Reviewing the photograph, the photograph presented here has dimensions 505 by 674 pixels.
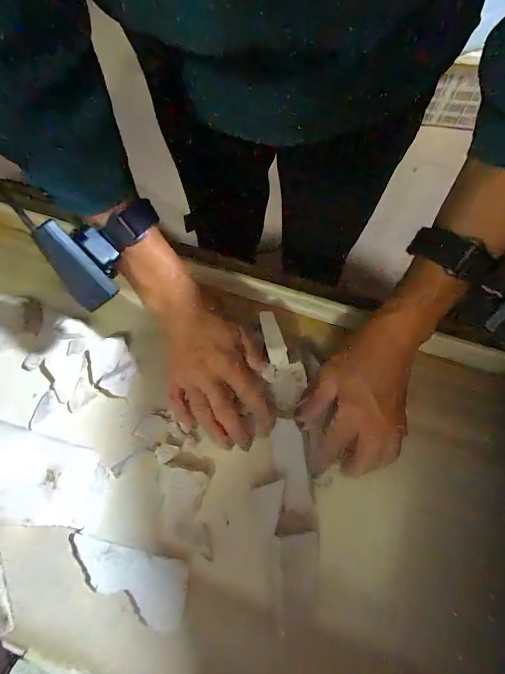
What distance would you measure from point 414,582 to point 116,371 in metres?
0.353

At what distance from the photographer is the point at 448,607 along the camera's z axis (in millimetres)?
295

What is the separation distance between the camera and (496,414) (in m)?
0.324

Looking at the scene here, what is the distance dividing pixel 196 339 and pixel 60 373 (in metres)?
0.171

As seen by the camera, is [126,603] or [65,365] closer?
[126,603]

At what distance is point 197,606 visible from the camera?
12.49 inches

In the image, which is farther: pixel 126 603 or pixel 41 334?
pixel 41 334

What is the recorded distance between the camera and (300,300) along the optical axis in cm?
42.1

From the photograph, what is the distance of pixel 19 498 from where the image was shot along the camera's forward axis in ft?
1.118

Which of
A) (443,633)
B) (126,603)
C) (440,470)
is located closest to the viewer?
(443,633)

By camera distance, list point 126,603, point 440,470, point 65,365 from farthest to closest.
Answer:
point 65,365 > point 440,470 > point 126,603

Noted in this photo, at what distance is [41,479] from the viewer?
349 millimetres

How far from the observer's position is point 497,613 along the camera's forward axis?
26.4 cm

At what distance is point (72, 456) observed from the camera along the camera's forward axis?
14.24 inches

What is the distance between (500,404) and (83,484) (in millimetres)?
399

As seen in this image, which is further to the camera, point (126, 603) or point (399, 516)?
point (399, 516)

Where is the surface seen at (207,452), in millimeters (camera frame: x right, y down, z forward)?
(-45, 117, 363)

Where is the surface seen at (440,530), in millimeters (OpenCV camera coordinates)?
(173, 178, 330)

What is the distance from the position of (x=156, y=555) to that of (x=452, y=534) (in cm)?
26.8

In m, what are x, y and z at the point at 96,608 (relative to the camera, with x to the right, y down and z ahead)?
(-0.145, 0.253, 0.335)

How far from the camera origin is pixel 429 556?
0.325 metres

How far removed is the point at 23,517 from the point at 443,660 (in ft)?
1.231

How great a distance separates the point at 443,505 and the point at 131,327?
36.6 cm
